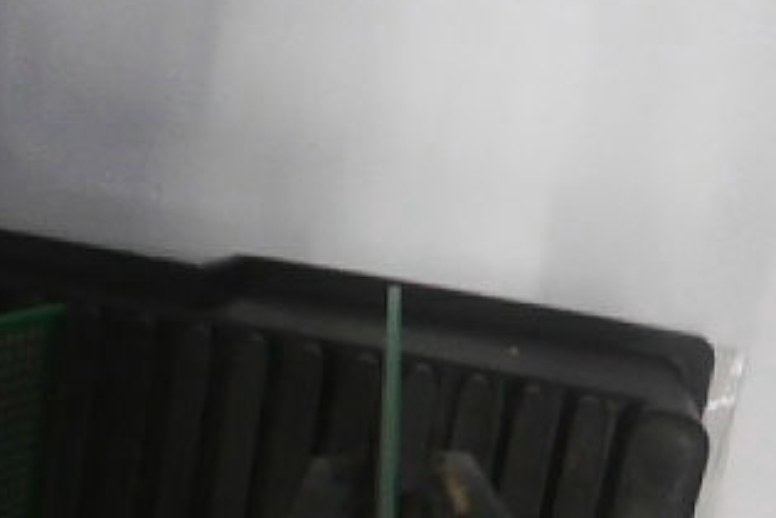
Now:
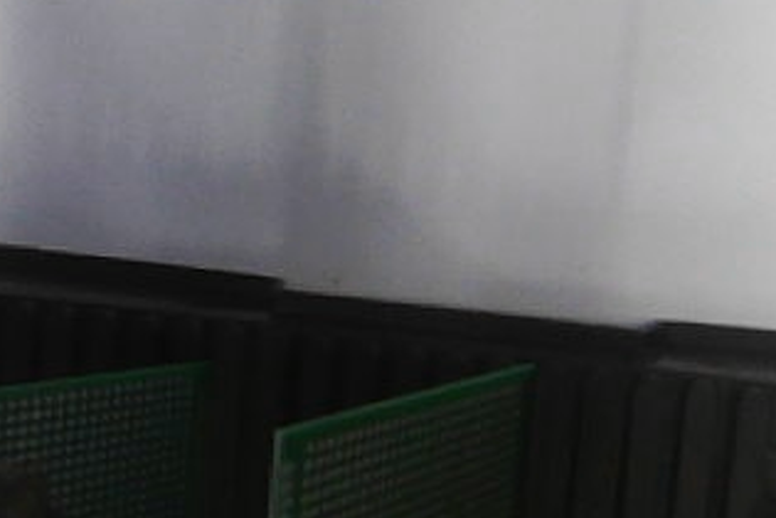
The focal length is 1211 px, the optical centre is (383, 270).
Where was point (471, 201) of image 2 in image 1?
[34, 98]
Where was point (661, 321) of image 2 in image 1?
[242, 257]
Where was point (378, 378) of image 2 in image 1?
out of view
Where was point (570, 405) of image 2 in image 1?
[102, 355]
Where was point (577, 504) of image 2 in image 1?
[104, 467]
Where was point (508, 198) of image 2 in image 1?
[78, 99]
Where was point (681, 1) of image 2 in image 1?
out of view
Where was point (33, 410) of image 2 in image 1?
out of view
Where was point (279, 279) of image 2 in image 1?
out of view
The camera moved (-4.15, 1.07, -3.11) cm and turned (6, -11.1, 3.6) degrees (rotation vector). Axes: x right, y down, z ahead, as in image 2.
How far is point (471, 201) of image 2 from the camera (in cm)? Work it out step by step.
Same point in image 1: (34, 98)
Lens distortion: small
Corrected for the turn = (34, 98) rotated by (-6, 11.1, -3.6) degrees = (274, 244)
Shift in x = 274 − 471 = -197 px
Pixels from centre = 274 − 383 = -109 px
Depth = (focal length × move right − pixels from centre × move ahead) / shift = (1211 × (-4.15) − (-109) × (-3.11)) / (-197) = (-5025.65 − 338.99) / (-197) = -5364.64 / (-197) = 27.2 cm
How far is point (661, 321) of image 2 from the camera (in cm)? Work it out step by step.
Same point in image 1: (242, 257)
Lens distortion: small
Corrected for the turn = (242, 257) rotated by (-6, 11.1, -3.6) degrees = (481, 386)
Shift in x = 481 − 661 = -180 px
Pixels from centre = 481 − 383 = 98 px
Depth = (focal length × move right − pixels from centre × move ahead) / shift = (1211 × (-4.15) − 98 × (-3.11)) / (-180) = (-5025.65 − (-304.78)) / (-180) = -4720.87 / (-180) = 26.2 cm
